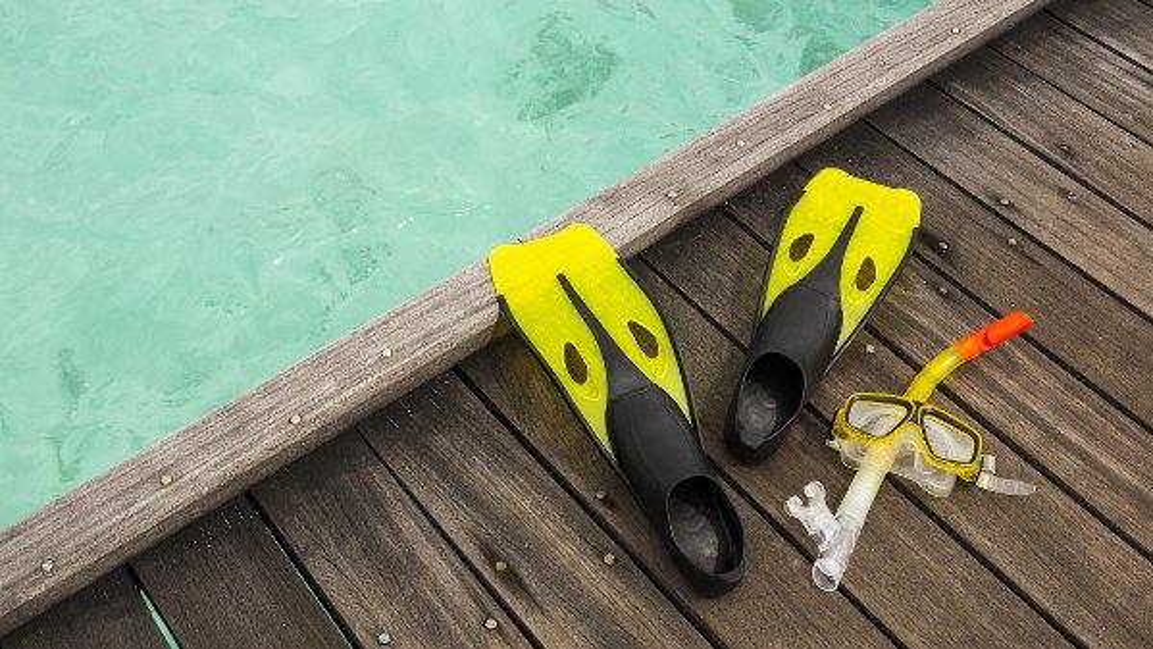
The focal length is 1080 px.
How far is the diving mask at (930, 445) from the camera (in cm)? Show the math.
Endpoints: (833, 419), (1035, 487)
Actual size ≈ 37.8 cm
Size in pixels = √((1035 − 833)² + (487 − 419)²) = 213 px
Distance from the camera = focal length × actual size / size in pixels = 1080 × 37.8 / 213 = 191.7 cm
